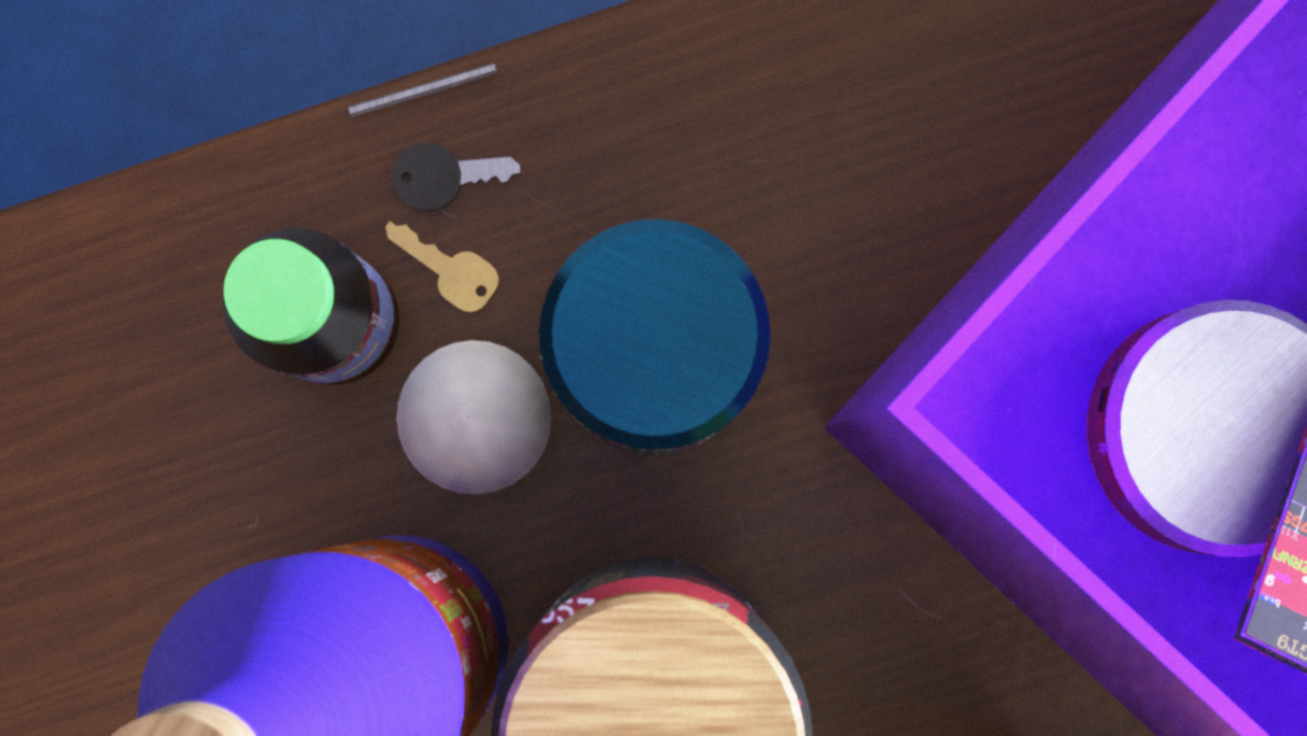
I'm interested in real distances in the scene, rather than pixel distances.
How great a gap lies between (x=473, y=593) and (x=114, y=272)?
0.181m

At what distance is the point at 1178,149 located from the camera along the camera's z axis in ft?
2.078

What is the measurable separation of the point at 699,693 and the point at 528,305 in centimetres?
20.1

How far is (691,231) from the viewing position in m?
0.514

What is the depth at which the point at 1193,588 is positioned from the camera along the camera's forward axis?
62.4cm

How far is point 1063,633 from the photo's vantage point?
58.2 cm

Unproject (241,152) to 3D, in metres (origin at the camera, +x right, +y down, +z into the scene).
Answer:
(-0.145, -0.076, 0.636)

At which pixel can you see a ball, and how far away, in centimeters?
[473, 417], 57.9 centimeters

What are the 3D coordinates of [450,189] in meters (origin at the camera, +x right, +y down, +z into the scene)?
(-0.071, -0.063, 0.631)

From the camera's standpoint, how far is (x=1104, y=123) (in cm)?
63.6

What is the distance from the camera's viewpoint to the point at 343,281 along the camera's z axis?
1.811 ft

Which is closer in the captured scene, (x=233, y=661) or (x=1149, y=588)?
(x=233, y=661)

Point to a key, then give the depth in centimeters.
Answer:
[450,270], 63.0 centimeters

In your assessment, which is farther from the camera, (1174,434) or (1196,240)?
(1196,240)

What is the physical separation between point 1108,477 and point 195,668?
327 millimetres

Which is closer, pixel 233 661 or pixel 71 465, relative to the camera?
pixel 233 661

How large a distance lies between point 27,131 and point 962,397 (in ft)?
3.476

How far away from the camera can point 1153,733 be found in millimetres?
624

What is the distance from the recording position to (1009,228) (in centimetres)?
62.6
